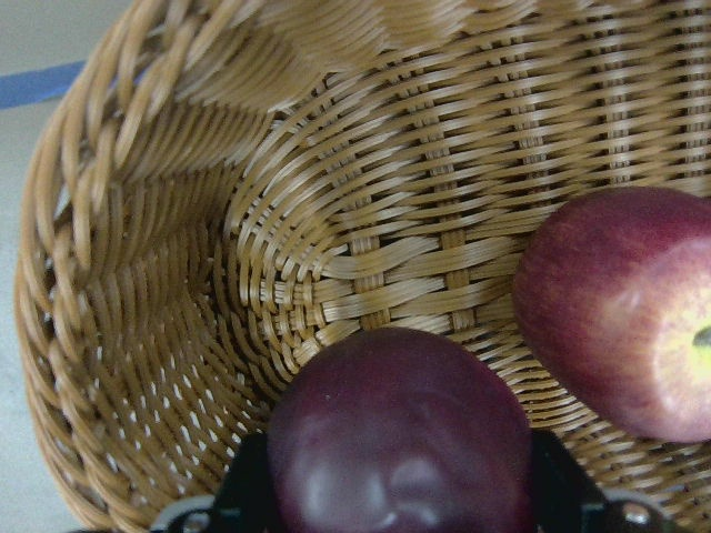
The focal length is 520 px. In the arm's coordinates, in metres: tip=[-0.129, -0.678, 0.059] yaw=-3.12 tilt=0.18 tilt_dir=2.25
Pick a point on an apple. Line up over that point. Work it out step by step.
Apple: pixel (611, 291)
Spot straight below the gripper: (373, 380)
Error right in the picture ≈ 0.057 m
Error up in the picture ≈ 0.053 m
Picture right, in the arm's axes = (cos(yaw), sin(yaw)) = (cos(-3.12), sin(-3.12)) = (-1.000, -0.022)
Picture up, in the arm's axes = (-sin(yaw), cos(yaw)) = (0.022, -1.000)
Move = error right · picture right + error up · picture up = 0.057 · (-1.000, -0.022) + 0.053 · (0.022, -1.000) = (-0.056, -0.054) m
Target = tip + move = (-0.129, -0.678) + (-0.056, -0.054) = (-0.185, -0.732) m
Distance to move = √((-0.056)² + (-0.054)²) = 0.078 m
Lined up before the move (within 0.02 m)? 0.078 ≥ 0.02, so no
